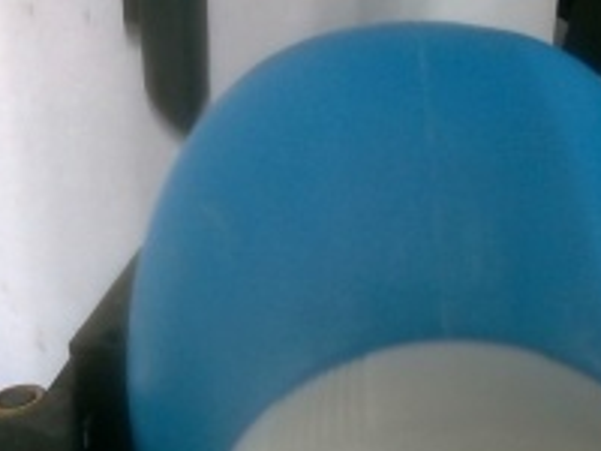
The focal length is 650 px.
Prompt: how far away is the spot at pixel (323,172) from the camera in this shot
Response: 3.2 in

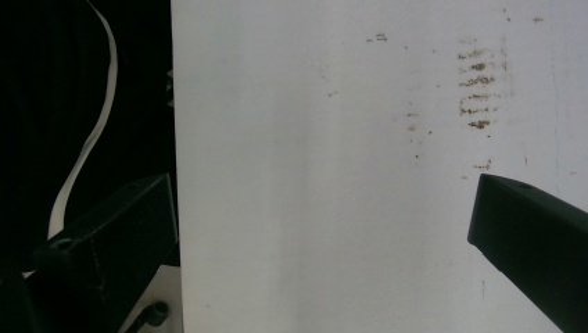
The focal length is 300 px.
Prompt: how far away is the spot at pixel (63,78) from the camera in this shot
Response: 12.2 in

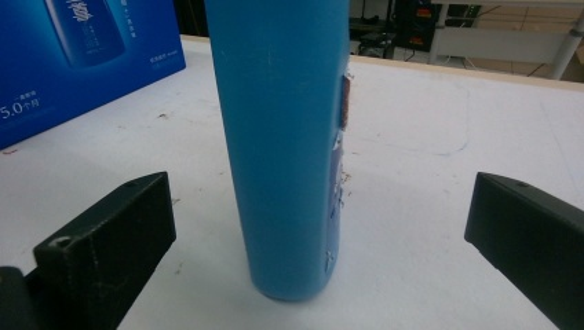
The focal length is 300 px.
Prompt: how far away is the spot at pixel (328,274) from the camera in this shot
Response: 6.2 in

